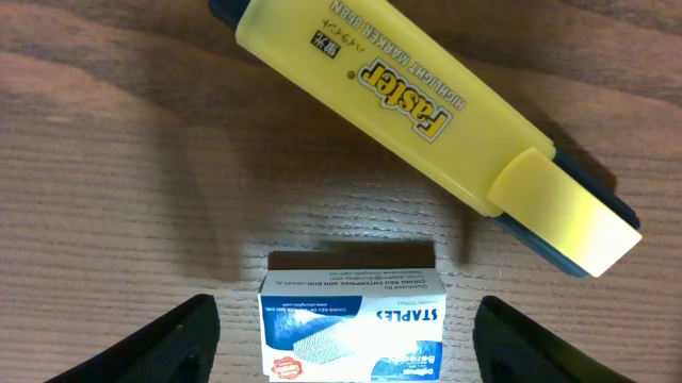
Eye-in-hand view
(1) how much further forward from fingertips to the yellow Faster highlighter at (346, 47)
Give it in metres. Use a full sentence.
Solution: Measured along the approach axis, the fingertips are short of the yellow Faster highlighter by 0.008 metres.
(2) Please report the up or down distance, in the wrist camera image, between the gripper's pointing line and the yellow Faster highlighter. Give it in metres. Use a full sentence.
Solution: The TCP, moving up or down in the tool frame to center on the yellow Faster highlighter, needs to go 0.068 metres up.
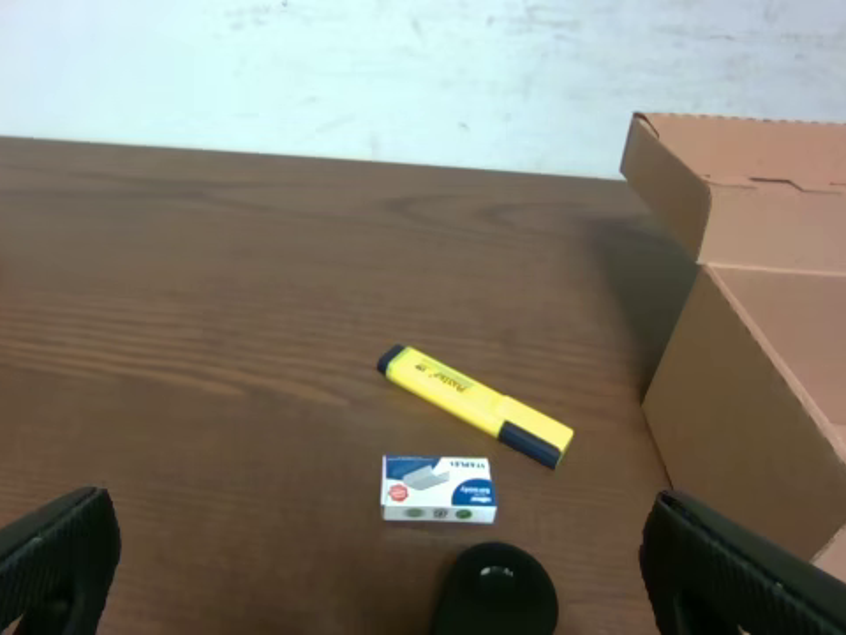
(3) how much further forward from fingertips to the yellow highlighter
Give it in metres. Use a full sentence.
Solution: Measured along the approach axis, the fingertips are short of the yellow highlighter by 0.180 metres.
